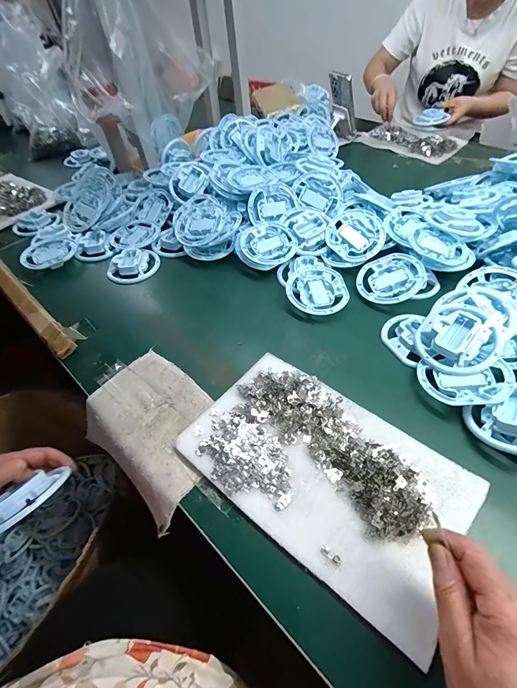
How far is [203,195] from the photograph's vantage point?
0.731m

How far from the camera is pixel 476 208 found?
0.654m

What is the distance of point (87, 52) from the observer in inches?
24.28

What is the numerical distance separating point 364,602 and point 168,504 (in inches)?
8.65

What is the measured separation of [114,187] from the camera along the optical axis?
32.93 inches

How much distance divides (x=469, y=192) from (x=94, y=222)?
2.774 ft

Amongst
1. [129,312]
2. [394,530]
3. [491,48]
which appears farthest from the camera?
[491,48]

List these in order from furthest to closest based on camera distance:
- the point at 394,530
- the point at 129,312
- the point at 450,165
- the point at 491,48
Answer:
the point at 491,48 → the point at 450,165 → the point at 129,312 → the point at 394,530

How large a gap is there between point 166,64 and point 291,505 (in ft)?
3.127

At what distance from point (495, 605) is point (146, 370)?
1.443 feet

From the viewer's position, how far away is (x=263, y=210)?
0.664 m

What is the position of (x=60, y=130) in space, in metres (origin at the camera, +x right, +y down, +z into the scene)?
(-0.761, -0.824, 1.231)

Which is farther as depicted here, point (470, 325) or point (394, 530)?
point (470, 325)

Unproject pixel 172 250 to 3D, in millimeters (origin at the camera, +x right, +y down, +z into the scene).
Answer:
(-186, -203, 693)

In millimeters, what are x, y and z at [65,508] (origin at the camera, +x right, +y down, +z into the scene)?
(-495, 421, 819)

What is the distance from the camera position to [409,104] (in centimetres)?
125.4

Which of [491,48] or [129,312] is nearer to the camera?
[129,312]

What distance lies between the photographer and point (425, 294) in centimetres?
55.7

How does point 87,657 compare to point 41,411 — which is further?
point 41,411

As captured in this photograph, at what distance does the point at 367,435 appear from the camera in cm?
39.0

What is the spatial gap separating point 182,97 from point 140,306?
0.626 metres

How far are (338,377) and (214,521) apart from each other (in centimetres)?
24.6

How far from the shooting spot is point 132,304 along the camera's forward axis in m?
0.586
